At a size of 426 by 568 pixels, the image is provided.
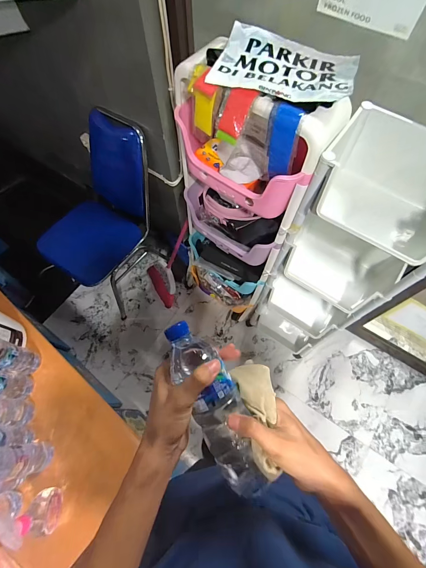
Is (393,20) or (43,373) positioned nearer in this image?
(393,20)

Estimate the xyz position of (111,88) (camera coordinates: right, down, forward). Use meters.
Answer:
(-0.400, -0.774, 1.108)

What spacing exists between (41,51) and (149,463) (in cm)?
163.1

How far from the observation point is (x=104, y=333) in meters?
1.72

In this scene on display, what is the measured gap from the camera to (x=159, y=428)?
0.33 meters

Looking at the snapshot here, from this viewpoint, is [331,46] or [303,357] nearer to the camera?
[331,46]

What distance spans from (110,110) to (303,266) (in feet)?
3.45

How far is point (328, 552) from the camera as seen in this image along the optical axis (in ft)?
1.21

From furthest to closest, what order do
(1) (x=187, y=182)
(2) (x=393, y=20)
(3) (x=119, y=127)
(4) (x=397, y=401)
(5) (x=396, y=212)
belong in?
(4) (x=397, y=401) → (3) (x=119, y=127) → (1) (x=187, y=182) → (5) (x=396, y=212) → (2) (x=393, y=20)

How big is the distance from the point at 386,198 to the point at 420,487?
1521 mm

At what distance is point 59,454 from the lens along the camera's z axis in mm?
736

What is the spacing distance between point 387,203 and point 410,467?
4.782 ft

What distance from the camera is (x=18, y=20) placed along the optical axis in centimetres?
108.4

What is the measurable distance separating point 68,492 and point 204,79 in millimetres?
1019

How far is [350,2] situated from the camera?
61.6 cm

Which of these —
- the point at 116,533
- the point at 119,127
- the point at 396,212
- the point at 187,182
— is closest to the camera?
the point at 116,533

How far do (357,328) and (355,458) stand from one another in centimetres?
67.8

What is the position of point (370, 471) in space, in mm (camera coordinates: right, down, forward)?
(812, 966, 1444)

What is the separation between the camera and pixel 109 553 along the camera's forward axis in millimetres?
304

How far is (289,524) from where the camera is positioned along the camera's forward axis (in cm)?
40.0

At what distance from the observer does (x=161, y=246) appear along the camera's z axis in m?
1.92

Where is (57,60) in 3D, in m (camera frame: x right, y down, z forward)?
(-0.671, -0.965, 1.208)

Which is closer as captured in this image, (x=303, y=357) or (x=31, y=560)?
(x=31, y=560)
